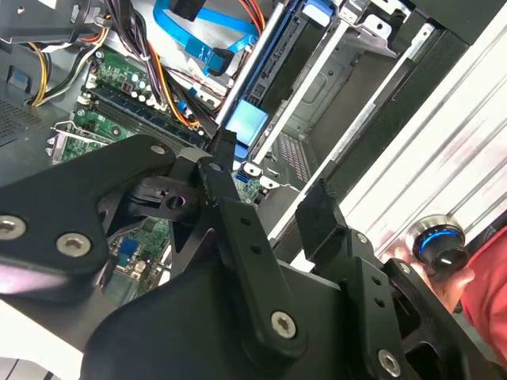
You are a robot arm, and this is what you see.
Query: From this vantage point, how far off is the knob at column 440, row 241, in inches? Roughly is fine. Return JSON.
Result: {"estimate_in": 16}
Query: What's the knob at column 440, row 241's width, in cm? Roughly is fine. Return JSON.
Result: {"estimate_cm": 7}
